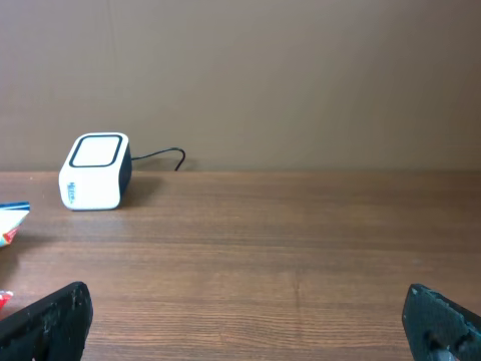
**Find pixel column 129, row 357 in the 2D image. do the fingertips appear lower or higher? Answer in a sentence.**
The fingertips are higher in the 2D image.

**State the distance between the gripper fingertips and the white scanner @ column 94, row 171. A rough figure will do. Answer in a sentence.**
The distance from the fingertips to the white scanner is 450 mm.

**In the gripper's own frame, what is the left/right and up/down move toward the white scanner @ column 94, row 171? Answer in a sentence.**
Aligning the claw with the white scanner @ column 94, row 171 in the end effector's frame takes 229 mm left and 118 mm down.

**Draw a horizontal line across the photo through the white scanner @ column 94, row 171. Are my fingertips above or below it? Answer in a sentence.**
The fingertips appear below the white scanner @ column 94, row 171 in the photo.

